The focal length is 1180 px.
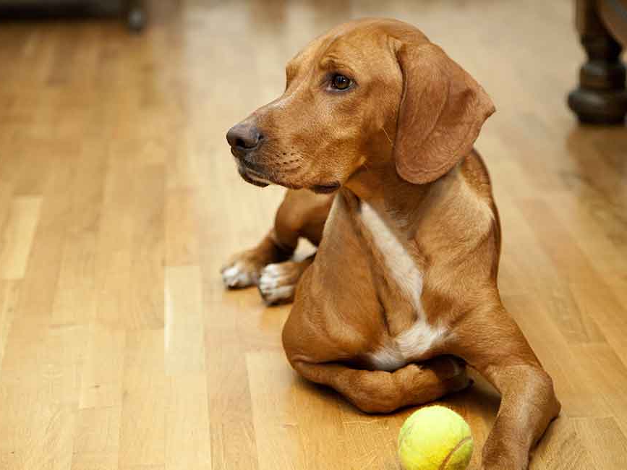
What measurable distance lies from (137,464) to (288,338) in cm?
36

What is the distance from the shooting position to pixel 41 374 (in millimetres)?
2335

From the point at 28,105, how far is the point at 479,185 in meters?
2.57

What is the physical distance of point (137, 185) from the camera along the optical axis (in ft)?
11.3

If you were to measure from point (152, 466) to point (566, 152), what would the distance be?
2.06 meters

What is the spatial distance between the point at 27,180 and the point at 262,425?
5.43ft

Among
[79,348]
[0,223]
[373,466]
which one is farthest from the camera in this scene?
[0,223]

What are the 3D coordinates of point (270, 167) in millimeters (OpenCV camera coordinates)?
(-69, -108, 1887)

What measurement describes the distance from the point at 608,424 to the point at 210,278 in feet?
3.51

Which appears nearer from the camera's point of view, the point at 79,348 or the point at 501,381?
the point at 501,381

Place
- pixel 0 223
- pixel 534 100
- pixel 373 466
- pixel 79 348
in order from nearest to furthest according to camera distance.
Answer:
1. pixel 373 466
2. pixel 79 348
3. pixel 0 223
4. pixel 534 100

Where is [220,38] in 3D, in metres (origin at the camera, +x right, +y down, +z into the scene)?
(-0.42, -0.88, 5.27)

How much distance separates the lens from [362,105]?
75.1 inches

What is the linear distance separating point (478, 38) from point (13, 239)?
2.66 m

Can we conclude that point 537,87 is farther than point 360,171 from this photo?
Yes

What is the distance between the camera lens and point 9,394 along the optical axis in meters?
2.25

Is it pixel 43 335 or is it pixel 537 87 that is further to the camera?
pixel 537 87

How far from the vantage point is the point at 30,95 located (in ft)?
14.5

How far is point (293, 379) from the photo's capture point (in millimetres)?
2278

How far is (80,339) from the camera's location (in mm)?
2481

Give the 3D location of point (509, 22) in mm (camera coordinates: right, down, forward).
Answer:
(895, -969, 5382)

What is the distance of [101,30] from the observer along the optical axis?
5.44 m

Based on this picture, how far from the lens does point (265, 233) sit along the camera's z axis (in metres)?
3.04
